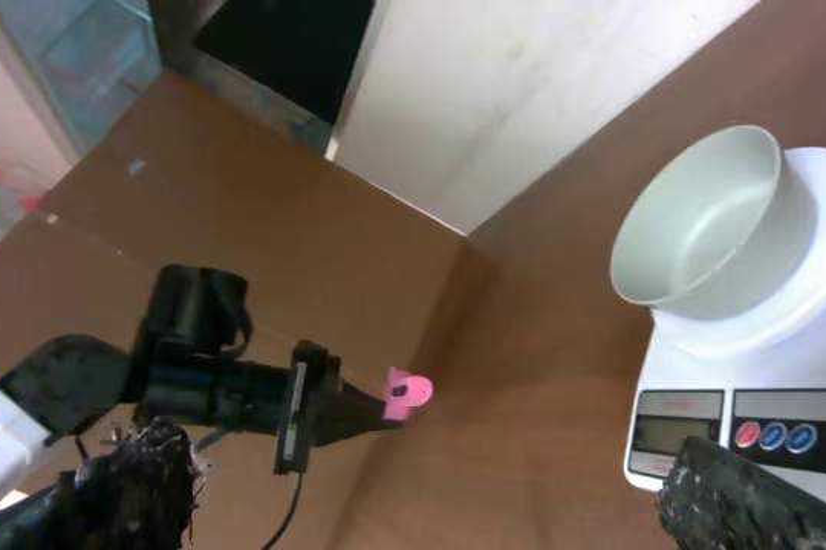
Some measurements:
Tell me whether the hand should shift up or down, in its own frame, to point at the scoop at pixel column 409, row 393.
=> down
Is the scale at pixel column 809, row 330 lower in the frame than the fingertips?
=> no
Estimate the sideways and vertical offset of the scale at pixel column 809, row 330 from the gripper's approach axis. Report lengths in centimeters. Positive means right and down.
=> [18.9, 6.0]
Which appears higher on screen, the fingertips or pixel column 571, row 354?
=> pixel column 571, row 354
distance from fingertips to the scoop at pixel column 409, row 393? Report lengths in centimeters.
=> 32.5
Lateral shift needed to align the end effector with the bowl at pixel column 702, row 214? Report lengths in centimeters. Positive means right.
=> 18.0
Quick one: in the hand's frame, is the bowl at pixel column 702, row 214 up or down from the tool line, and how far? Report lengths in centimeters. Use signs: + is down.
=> 3.2
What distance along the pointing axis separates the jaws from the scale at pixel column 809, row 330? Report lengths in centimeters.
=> 14.7
